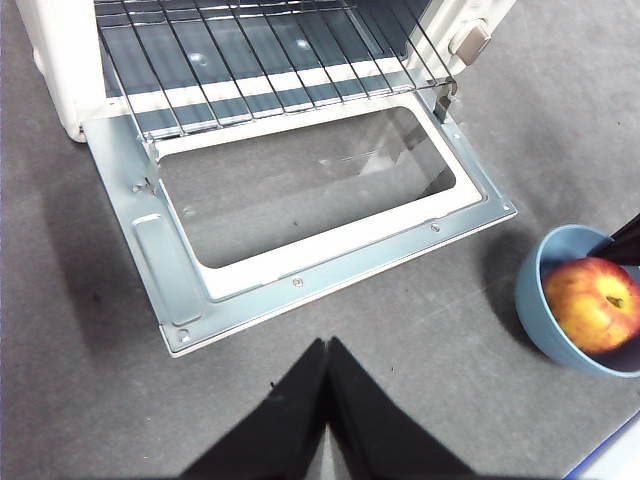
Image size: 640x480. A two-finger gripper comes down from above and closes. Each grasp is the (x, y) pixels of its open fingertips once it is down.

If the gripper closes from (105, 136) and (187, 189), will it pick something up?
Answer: No

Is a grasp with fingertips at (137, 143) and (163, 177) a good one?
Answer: Yes

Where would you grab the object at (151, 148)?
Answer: [[125, 166], [173, 152]]

